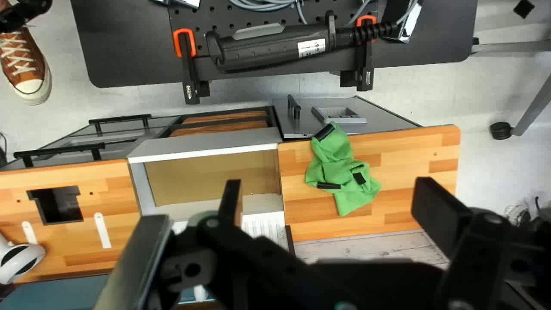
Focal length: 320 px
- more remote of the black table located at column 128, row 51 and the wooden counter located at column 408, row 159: The wooden counter
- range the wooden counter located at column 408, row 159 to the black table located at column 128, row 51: 57 cm
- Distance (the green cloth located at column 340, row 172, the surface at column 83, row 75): 100 cm
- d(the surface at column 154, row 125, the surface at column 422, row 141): 79 cm
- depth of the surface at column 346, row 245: 72 cm
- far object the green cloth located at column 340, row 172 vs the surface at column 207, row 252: The green cloth located at column 340, row 172
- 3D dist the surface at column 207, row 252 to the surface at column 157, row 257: 2 cm
